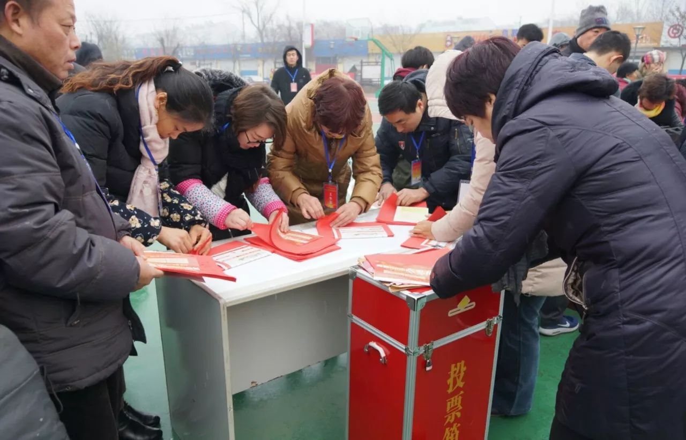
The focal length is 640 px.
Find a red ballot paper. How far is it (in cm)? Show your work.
Pixel: (285, 254)
Opposite edges: (243, 239), (340, 248)
Size in pixels = sqrt((340 - 243)^2 + (248 - 239)^2) = 97 px
Actual size ≈ 35.9 cm
Distance = focal length * actual size / size in pixels = 640 * 35.9 / 97 = 236.9 cm
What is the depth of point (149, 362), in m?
2.923
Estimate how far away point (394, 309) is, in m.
1.986
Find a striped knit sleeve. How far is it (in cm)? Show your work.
Pixel: (206, 202)
Opposite edges: (181, 182), (225, 218)
Size in pixels = sqrt((225 - 181)^2 + (218 - 182)^2) = 57 px
Actual size ≈ 21.0 cm
Distance = focal length * actual size / size in pixels = 640 * 21.0 / 57 = 235.8 cm
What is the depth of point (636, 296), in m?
1.518
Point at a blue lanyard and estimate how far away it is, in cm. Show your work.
Pixel: (151, 158)
Opposite edges: (136, 90), (161, 215)
Size in pixels = sqrt((161 - 136)^2 + (215 - 90)^2) = 127 px
Actual size ≈ 42.4 cm
Distance = focal length * actual size / size in pixels = 640 * 42.4 / 127 = 213.7 cm
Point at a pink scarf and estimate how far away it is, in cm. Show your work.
Pixel: (158, 149)
Opposite edges: (147, 211), (151, 80)
Size in pixels = sqrt((151 - 147)^2 + (211 - 80)^2) = 131 px
Actual size ≈ 42.3 cm
Distance = focal length * actual size / size in pixels = 640 * 42.3 / 131 = 206.7 cm
